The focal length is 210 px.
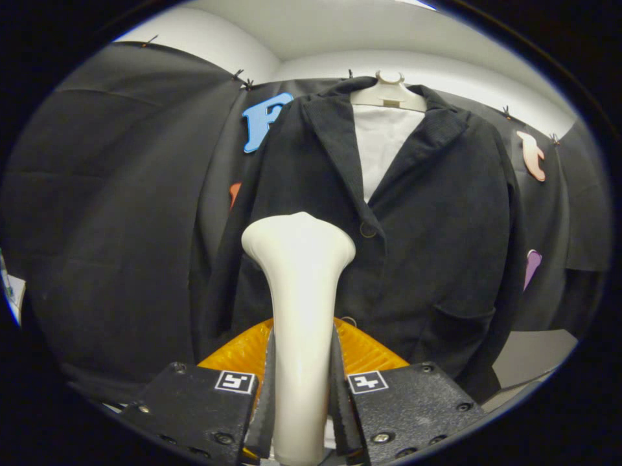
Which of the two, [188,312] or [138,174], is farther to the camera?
[188,312]

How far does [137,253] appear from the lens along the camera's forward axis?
55.1 cm

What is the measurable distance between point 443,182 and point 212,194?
2.799 feet

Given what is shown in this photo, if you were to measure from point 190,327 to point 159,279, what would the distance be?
0.320 metres

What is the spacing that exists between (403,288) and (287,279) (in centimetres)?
14.0

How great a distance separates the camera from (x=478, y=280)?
171 mm

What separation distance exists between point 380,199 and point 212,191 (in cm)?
79.1

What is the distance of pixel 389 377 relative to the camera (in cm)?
5.8

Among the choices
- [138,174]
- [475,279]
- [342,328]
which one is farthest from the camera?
[138,174]

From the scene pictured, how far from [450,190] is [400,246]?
104 millimetres

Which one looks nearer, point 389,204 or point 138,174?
point 389,204

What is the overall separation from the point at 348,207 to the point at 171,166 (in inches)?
30.02

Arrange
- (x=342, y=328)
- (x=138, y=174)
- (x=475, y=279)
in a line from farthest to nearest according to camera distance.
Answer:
1. (x=138, y=174)
2. (x=475, y=279)
3. (x=342, y=328)

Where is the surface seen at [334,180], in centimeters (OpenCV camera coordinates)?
(2.8, -7.3, 24.3)

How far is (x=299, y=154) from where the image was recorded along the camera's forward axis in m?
0.269

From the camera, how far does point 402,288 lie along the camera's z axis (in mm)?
201

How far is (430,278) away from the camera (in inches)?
7.58

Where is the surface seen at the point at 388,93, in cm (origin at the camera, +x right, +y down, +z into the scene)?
(14.5, -29.7, 27.9)

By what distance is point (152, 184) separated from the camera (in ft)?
1.906

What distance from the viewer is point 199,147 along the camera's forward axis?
29.22 inches

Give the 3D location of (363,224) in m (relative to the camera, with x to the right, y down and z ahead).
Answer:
(0.057, -0.010, 0.223)

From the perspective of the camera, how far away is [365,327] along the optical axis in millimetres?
202
